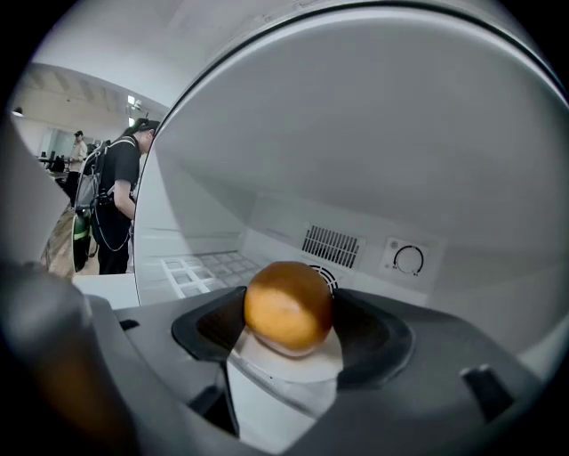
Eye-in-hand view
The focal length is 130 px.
Let me know the depth of the round orange food seen at (x=288, y=305). Roughly is fine. 7 cm
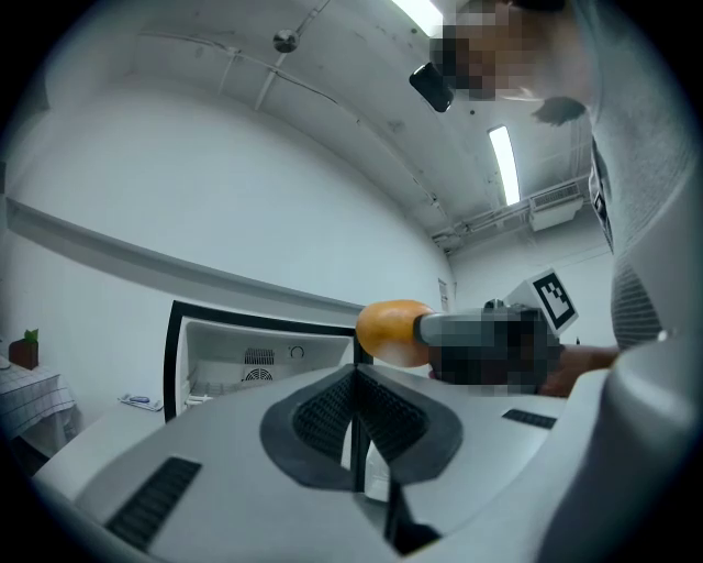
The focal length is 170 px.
Let me know the depth of the fruit seen at (x=390, y=331). Roughly is fine. 14 cm
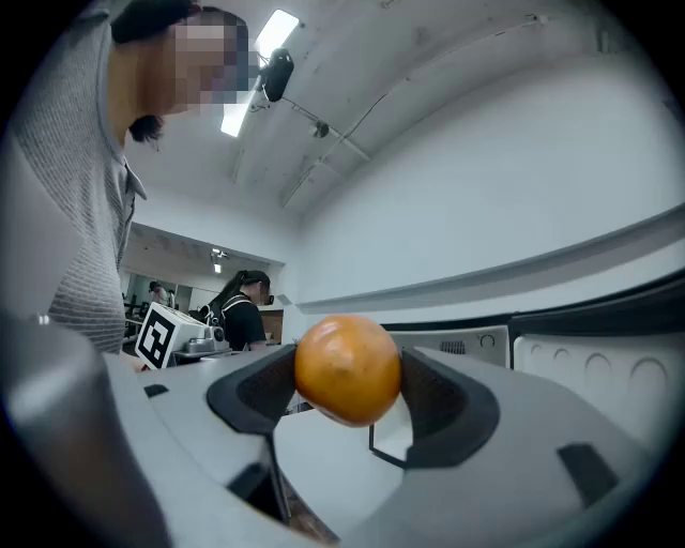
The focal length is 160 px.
Let me know the depth of the orange fruit seen at (x=349, y=370). Roughly is fine. 7 cm
